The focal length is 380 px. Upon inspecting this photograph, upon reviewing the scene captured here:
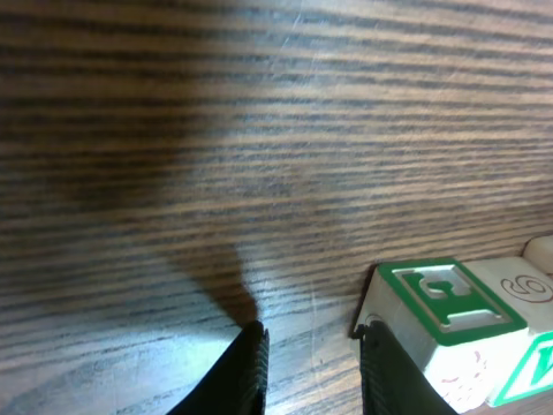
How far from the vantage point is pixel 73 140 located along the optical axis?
0.213ft

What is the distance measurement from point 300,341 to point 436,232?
0.164 ft

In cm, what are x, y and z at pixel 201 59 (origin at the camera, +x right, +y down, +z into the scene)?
(-1.2, -2.5, 6.4)

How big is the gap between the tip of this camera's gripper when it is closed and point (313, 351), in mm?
20

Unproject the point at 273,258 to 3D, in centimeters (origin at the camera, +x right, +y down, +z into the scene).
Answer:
(0.0, 1.2, 9.0)

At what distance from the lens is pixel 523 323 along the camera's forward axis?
8.6 cm

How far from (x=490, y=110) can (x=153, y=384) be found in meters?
0.109

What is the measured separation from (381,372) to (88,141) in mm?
66

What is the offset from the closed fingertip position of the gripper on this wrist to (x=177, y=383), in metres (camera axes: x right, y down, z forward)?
(-0.034, 0.013, 0.007)

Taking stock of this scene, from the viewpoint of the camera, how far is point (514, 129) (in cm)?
9.1

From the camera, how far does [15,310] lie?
0.255 feet

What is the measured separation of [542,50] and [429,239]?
0.177ft

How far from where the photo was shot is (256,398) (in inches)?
3.22

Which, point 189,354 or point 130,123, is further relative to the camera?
point 189,354

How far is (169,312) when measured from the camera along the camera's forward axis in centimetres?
8.9

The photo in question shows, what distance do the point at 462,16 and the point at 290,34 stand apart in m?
0.037

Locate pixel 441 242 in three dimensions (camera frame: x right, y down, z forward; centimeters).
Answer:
(4.8, 1.0, 10.5)

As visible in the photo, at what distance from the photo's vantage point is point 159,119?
6.7cm

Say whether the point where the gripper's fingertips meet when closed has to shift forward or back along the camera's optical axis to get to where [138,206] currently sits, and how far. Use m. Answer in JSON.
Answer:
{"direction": "back", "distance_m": 0.021}

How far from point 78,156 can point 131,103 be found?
0.042 feet

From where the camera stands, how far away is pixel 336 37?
0.223 feet

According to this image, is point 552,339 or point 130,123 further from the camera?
point 552,339

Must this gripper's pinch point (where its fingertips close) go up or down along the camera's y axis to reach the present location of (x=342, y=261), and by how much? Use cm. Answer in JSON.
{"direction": "up", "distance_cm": 2.0}

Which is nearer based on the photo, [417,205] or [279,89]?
[279,89]

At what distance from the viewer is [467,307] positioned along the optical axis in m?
0.089
